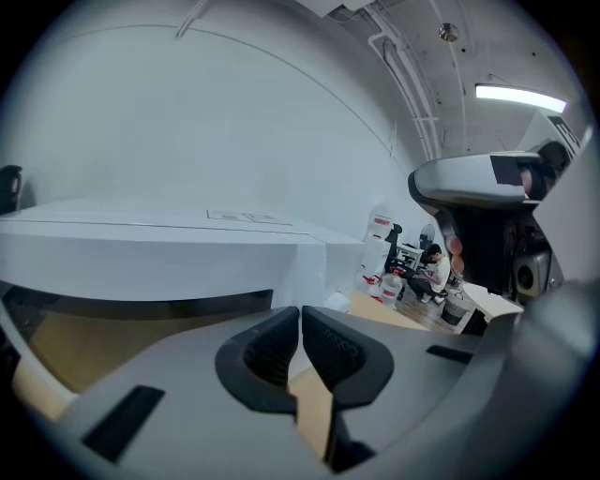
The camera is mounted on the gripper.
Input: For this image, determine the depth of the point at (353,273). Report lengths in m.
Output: 0.16
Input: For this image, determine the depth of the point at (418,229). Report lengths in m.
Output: 3.76
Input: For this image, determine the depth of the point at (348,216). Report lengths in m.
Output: 1.63
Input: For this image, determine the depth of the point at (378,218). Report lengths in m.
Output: 1.90
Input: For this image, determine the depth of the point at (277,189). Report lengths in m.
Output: 1.03
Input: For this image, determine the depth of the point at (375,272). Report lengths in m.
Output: 1.91
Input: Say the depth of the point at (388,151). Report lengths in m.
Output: 1.87
